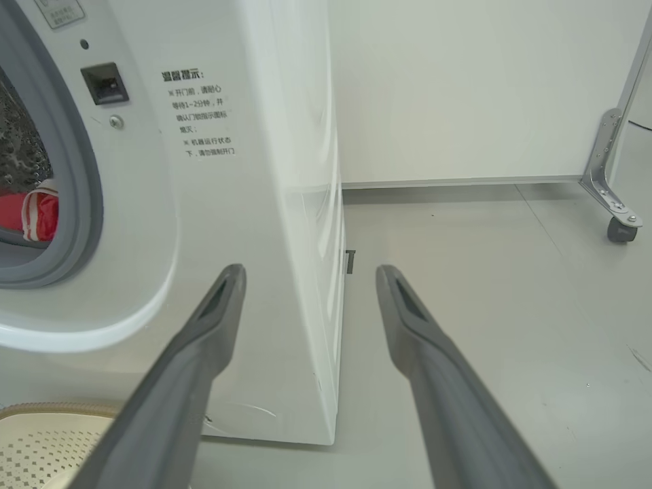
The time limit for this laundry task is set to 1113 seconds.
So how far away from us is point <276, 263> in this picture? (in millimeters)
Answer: 237
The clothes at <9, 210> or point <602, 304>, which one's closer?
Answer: clothes at <9, 210>
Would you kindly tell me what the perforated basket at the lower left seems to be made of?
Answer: Cream-coloured plastic, it seems.
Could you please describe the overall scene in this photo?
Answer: A white front-loading laundry machine stands on the left with its round opening showing some fabric inside, and part of a perforated basket sits below it. Two grey gripper fingers reach in from the bottom, over a pale floor. In the background there is a white panel and a metal leg with a wheel.
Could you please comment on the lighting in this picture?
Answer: The scene is lit brightly and fairly evenly, with soft reflections on the glossy white surfaces.
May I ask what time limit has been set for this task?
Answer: The time limit is set to 1113 seconds.
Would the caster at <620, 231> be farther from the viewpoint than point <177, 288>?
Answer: Yes.
